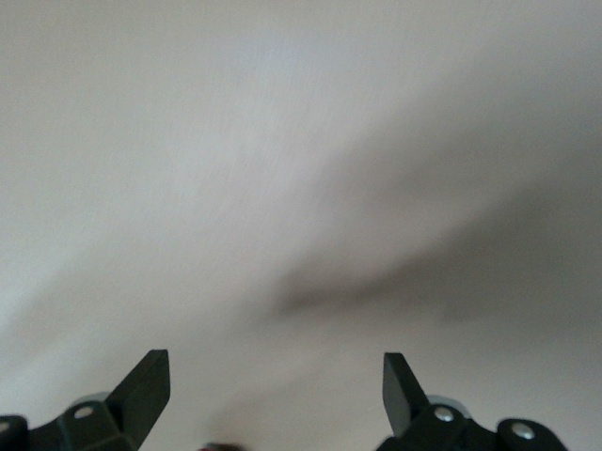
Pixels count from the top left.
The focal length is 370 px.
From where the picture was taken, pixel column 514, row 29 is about 0.163 m away.
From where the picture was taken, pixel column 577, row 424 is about 0.196 m away.
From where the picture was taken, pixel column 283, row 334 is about 0.217 m away.
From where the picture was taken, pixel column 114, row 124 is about 0.209 m away.
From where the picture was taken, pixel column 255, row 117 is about 0.193 m away.
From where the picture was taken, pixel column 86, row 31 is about 0.199 m away.
